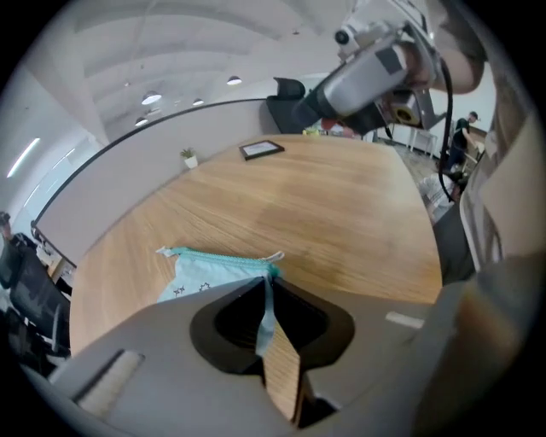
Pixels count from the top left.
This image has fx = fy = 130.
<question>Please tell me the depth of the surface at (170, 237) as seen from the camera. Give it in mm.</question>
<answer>about 214 millimeters</answer>
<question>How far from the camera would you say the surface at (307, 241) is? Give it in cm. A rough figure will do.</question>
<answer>about 17 centimeters</answer>
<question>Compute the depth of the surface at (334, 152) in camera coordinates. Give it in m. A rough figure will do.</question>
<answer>about 0.40 meters</answer>
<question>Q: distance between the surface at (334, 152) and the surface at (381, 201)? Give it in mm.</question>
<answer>about 278 millimeters</answer>
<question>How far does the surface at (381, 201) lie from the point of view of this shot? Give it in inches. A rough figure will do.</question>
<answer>about 8 inches</answer>
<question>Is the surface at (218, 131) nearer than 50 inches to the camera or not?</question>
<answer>yes</answer>
